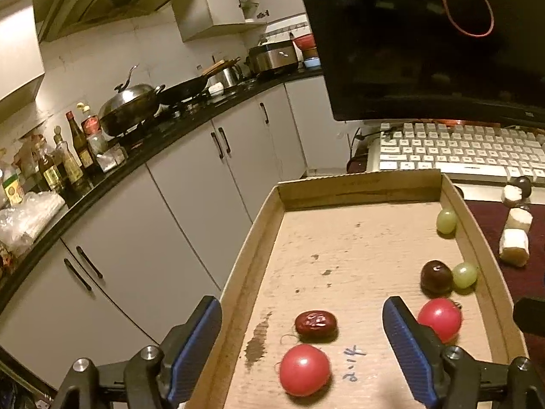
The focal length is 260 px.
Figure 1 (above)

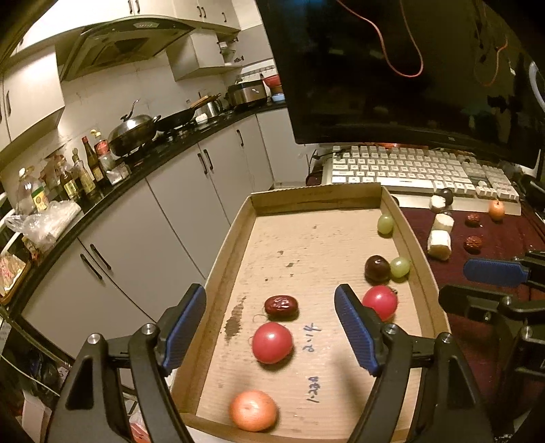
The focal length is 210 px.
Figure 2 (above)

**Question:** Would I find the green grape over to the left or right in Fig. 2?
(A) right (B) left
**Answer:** A

